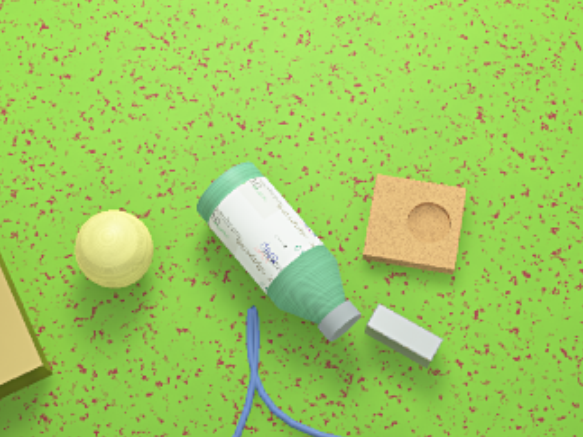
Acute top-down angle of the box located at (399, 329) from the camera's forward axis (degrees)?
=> 58 degrees.
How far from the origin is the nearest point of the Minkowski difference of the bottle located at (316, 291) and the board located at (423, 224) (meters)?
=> 0.025 metres.
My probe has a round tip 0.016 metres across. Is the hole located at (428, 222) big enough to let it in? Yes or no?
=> Yes.
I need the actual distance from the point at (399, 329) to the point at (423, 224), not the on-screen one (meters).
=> 0.092 metres.
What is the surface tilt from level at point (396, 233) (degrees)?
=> 0 degrees.
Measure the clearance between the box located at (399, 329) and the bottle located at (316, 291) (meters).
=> 0.006 metres.
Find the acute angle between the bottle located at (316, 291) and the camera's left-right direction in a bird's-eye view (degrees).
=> 51 degrees.
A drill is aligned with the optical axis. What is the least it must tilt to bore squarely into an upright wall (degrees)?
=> 69 degrees.
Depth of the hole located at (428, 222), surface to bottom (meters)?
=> 0.006 metres.
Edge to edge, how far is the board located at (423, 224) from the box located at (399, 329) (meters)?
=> 0.039 metres.
